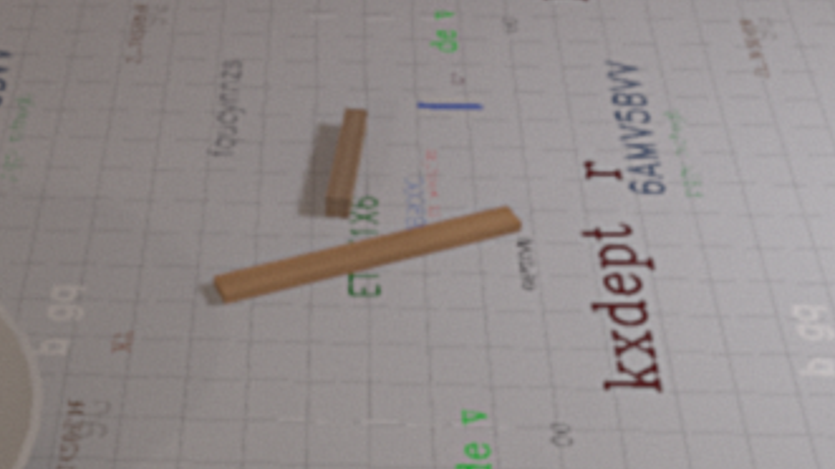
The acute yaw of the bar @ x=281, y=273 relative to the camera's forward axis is 62 degrees.
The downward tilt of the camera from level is 36 degrees.
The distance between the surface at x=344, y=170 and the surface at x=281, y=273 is 0.064 m.
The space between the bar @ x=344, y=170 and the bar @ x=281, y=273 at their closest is 0.019 m.
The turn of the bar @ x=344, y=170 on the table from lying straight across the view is 85 degrees.
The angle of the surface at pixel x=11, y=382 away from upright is 35 degrees.
